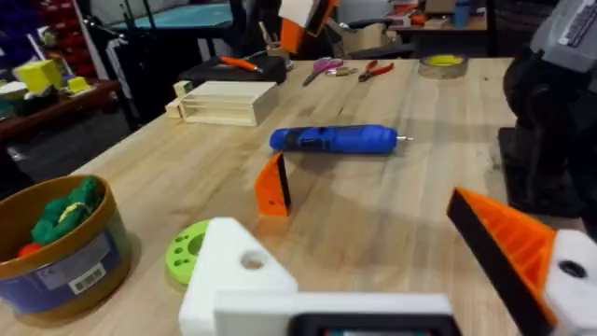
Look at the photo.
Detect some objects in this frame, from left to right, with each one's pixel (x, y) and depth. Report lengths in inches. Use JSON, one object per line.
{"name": "yellow box", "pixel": [37, 76], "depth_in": 53.4}
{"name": "brown cardboard tub", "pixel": [52, 285], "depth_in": 12.3}
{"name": "green cloth", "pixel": [60, 217], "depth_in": 14.7}
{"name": "yellow box", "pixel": [77, 84], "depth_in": 56.2}
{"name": "green plastic disc", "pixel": [182, 254], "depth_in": 14.9}
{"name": "wooden box", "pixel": [230, 103], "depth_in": 27.3}
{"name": "orange pen", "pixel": [233, 62], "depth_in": 33.0}
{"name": "black case", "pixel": [273, 67], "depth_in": 32.2}
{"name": "purple-handled scissors", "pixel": [322, 64], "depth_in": 36.8}
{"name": "blue electric screwdriver", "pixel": [360, 139], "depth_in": 20.3}
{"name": "red-handled pliers", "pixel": [371, 70], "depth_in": 33.7}
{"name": "tape roll", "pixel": [444, 66], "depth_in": 29.5}

